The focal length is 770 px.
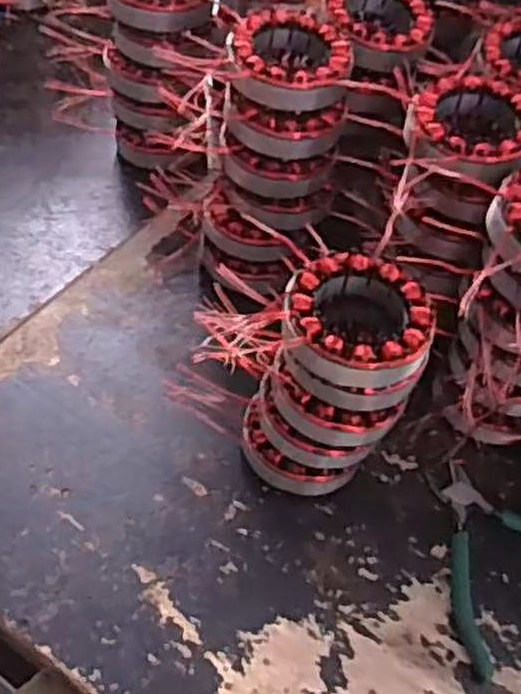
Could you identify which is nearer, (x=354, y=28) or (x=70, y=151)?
(x=354, y=28)

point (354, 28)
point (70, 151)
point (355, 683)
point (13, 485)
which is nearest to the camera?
point (355, 683)

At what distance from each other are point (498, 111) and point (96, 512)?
0.388m

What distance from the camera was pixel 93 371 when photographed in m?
0.591

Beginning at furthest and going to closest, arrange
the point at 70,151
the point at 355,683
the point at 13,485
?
the point at 70,151 > the point at 13,485 > the point at 355,683

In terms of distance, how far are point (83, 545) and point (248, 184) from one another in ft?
0.960

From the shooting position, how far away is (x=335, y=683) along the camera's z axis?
461 millimetres

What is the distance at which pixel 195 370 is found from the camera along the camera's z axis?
1.970ft

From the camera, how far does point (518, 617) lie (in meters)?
0.506

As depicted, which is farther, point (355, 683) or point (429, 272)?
point (429, 272)

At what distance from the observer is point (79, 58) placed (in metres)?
0.714

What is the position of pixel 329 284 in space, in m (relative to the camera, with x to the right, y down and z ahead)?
(0.042, -0.036, 0.478)

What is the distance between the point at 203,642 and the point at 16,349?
27.0 centimetres

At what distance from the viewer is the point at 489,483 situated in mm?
576

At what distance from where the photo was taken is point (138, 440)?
1.830 ft

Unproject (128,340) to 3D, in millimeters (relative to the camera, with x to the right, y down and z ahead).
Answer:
(-106, -3, 611)

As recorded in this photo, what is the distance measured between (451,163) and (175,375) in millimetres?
250

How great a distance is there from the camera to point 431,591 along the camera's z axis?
0.510 metres

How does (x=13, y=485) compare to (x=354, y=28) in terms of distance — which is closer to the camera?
(x=13, y=485)

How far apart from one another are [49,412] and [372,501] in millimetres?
245

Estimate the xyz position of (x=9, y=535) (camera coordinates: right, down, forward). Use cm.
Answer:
(-16.6, 12.6, 49.6)

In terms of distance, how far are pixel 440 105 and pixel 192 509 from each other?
1.085ft

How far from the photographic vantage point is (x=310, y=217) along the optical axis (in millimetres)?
615
